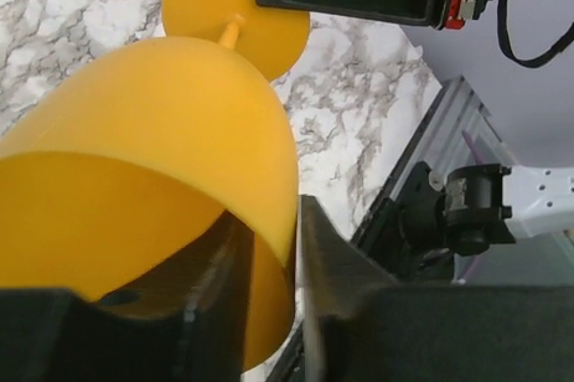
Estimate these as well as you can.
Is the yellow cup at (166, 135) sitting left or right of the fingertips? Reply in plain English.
For the yellow cup at (166, 135), it's left.

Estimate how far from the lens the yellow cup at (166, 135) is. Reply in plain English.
Looks like 10.8 cm.

